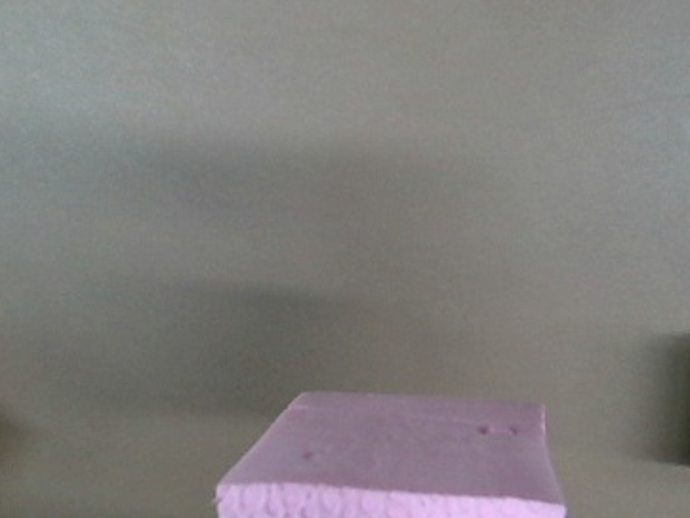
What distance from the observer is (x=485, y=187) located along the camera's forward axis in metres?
0.334

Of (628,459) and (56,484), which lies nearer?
(628,459)

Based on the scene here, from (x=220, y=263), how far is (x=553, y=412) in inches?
6.92

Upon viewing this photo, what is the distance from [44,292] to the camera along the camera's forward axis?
1.294 ft

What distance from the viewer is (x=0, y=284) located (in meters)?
0.400

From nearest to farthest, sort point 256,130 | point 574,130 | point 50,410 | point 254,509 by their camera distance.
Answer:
1. point 254,509
2. point 574,130
3. point 256,130
4. point 50,410

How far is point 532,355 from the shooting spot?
0.340 metres

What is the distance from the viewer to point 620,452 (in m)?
0.336

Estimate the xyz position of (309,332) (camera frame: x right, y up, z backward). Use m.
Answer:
(-0.016, -0.035, -0.364)

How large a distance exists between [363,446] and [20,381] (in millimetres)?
310

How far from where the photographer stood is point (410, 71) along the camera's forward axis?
1.100ft

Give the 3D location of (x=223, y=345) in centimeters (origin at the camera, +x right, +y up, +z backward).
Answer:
(-5.8, -4.3, -37.5)

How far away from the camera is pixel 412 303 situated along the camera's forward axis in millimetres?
350

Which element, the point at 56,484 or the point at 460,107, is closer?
the point at 460,107

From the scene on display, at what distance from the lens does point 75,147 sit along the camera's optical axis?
38.0 centimetres

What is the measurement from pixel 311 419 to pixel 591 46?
231mm

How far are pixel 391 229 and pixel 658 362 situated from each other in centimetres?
13.9

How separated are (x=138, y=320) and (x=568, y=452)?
0.221 m

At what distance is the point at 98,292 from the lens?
1.271ft

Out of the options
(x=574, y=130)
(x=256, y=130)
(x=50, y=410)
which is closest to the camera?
(x=574, y=130)

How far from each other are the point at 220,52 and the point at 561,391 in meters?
0.226

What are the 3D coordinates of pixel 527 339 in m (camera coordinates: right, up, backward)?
(0.085, -0.038, -0.339)

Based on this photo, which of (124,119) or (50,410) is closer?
(124,119)
